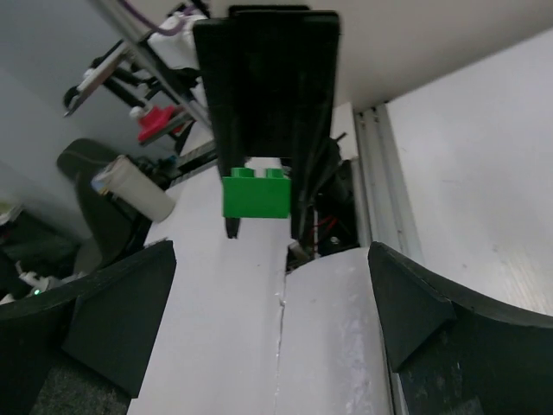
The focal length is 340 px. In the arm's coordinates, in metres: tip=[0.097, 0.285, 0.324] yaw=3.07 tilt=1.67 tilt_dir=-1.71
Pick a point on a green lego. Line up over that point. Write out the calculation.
Green lego: pixel (251, 196)
Going straight down, the gripper lands: below the image
Offset right in the image ~ -0.004 m
Offset up in the image ~ 0.025 m
Image right, in the arm's axes = (cos(yaw), sin(yaw)) = (cos(3.07), sin(3.07)) = (-0.997, 0.072)
Image up, in the arm's axes = (-sin(yaw), cos(yaw)) = (-0.072, -0.997)
Move = offset right * image right + offset up * image up = -0.004 * (-0.997, 0.072) + 0.025 * (-0.072, -0.997) = (0.002, -0.025) m
Goal = tip + move = (0.097, 0.285) + (0.002, -0.025) = (0.099, 0.260) m
Length of the move = sqrt(0.002**2 + (-0.025)**2) = 0.025 m
Lined up already (within 0.02 m)? 0.025 >= 0.02, so no
